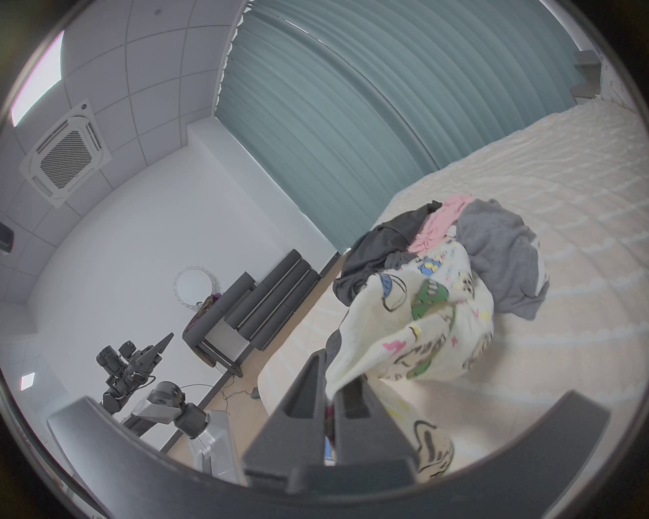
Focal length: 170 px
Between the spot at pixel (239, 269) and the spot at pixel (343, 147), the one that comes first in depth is the spot at pixel (343, 147).
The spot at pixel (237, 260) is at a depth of 2.1 m.
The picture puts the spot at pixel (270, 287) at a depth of 1.9 m.
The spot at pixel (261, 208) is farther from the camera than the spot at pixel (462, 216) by 1.8 m.
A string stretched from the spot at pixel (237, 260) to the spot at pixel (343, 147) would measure 1.8 m.
